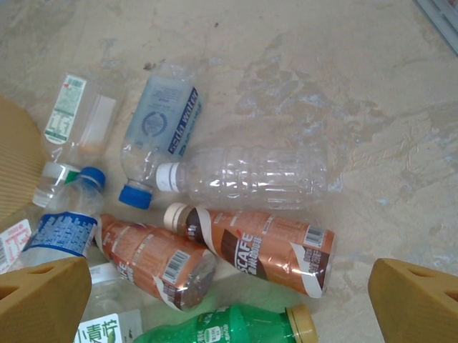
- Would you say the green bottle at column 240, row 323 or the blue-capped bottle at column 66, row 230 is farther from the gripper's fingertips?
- The blue-capped bottle
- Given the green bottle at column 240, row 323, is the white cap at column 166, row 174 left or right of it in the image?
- Left
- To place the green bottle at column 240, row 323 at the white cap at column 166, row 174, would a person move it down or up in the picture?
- Up
